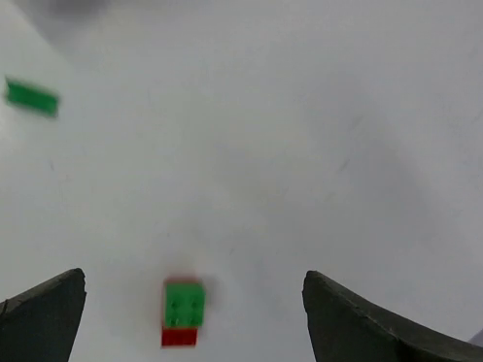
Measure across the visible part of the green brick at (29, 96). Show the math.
Physical size ≈ 3.5 cm
Opposite edges: (6, 89), (57, 106)
Size in pixels = √((57 - 6)² + (106 - 89)²) = 54 px
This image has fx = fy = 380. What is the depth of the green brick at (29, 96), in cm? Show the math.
Depth = focal length · physical size / size in pixels = 380 · 3.5 / 54 = 24.6 cm
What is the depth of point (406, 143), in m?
0.325
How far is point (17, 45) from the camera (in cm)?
25.5
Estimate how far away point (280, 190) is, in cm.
32.1
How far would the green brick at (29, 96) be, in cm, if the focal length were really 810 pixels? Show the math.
Depth = focal length · physical size / size in pixels = 810 · 3.5 / 54 = 52.5 cm
